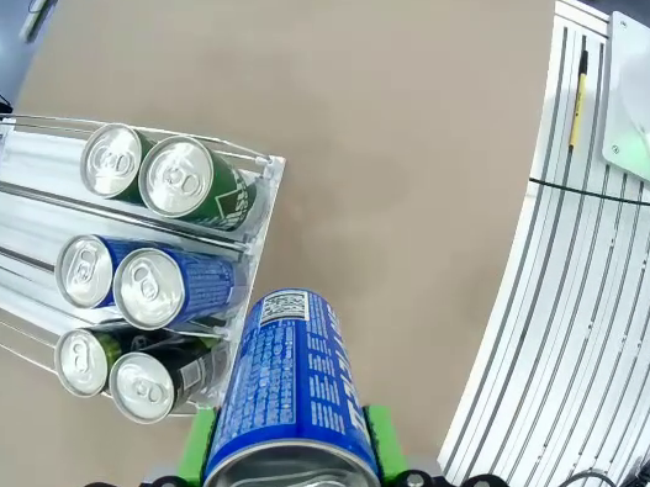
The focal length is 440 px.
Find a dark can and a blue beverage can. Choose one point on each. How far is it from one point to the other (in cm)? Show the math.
Dark can: at (153, 380), depth ~ 29.3 cm
Blue beverage can: at (167, 286), depth ~ 27.0 cm
Difference across the image ~ 6.7 cm
Depth difference = 29.3 - 27.0 = 2.3 cm
Total distance = sqrt(difference across the image**2 + depth difference**2) = sqrt(6.7**2 + 2.3**2) = 7.1 cm
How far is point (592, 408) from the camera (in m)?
0.472
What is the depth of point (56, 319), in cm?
44.4
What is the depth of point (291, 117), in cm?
39.3
